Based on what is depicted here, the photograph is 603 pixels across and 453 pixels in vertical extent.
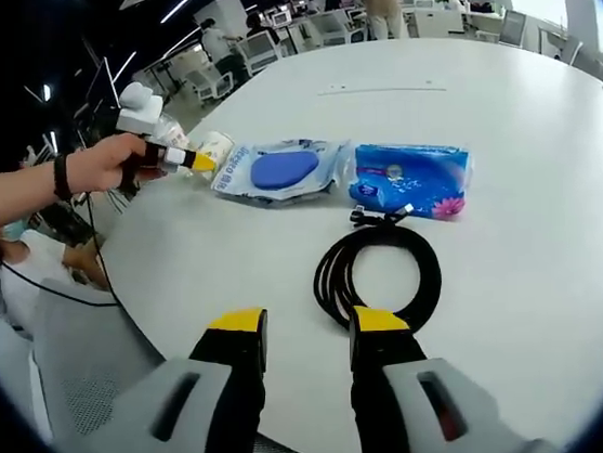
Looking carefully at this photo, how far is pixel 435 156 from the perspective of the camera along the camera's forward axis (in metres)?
0.21

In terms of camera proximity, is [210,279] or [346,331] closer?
[346,331]

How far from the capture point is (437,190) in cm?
20.7

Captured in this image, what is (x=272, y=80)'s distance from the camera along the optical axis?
0.69 meters

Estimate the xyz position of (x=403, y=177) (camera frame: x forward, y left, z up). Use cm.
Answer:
(23.1, -11.3, 5.3)

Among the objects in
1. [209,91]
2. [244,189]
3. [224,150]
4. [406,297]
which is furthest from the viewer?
[209,91]

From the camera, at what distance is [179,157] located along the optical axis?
29.5 centimetres

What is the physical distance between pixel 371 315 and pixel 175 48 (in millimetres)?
6054

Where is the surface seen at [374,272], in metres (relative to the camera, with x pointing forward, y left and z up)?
(0.195, -0.065, -0.042)

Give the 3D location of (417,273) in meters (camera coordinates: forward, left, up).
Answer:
(0.179, -0.101, -0.043)

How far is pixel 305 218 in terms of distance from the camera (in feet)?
0.85

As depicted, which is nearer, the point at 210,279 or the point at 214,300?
the point at 214,300

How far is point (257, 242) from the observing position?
0.870ft

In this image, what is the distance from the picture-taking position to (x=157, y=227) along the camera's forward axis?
1.227 feet

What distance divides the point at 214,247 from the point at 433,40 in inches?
39.53

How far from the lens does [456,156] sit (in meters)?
0.19

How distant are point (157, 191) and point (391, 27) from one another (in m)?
2.78

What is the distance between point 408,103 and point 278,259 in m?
0.34

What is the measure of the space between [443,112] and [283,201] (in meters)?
0.30

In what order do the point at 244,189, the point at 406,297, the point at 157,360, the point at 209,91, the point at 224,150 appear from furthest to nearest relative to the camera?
the point at 209,91, the point at 224,150, the point at 244,189, the point at 157,360, the point at 406,297

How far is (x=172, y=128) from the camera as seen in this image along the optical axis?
358mm

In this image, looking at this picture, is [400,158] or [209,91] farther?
[209,91]

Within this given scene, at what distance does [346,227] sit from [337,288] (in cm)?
7.2
